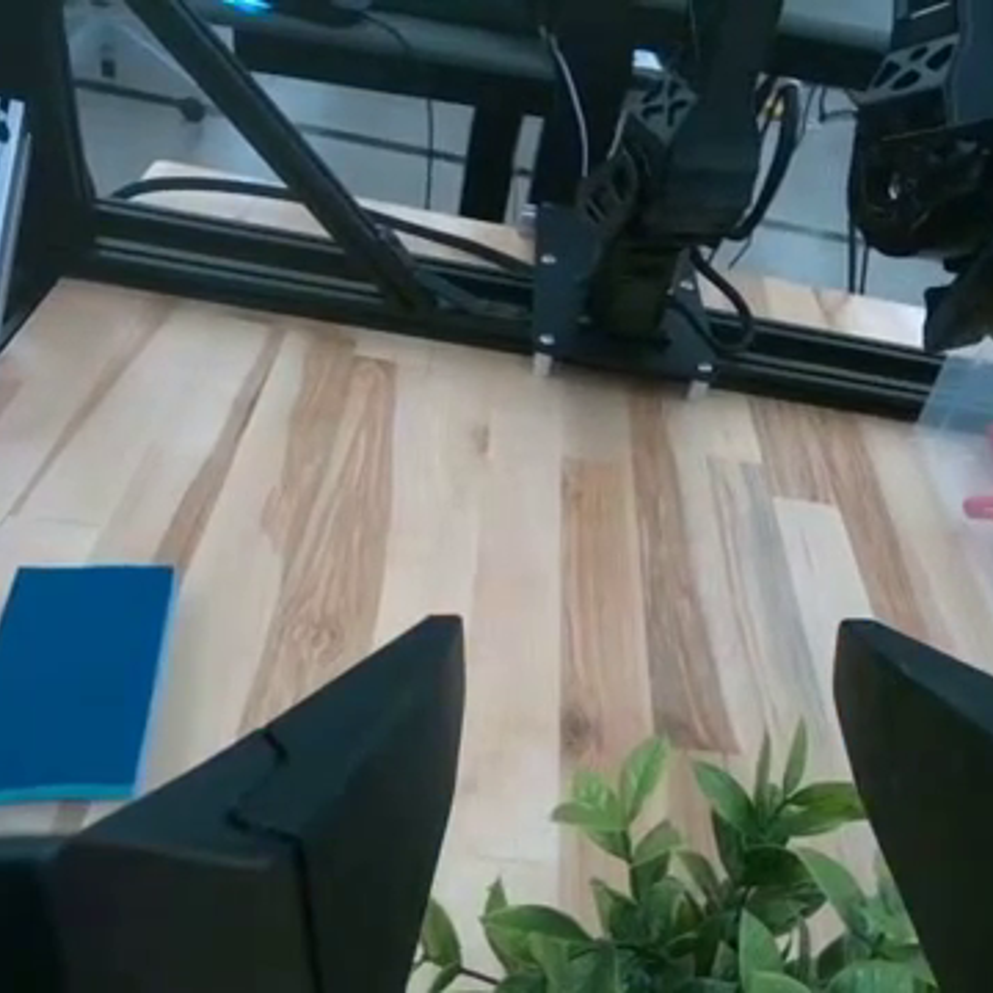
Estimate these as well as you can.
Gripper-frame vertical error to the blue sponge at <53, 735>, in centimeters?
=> down 15.0
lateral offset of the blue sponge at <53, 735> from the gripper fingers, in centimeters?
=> left 20.8
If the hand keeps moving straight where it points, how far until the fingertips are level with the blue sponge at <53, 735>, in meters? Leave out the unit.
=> 0.192
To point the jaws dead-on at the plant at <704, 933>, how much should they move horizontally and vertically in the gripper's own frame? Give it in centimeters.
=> right 2.5, down 12.9
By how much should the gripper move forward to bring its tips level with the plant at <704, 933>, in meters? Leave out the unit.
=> 0.078
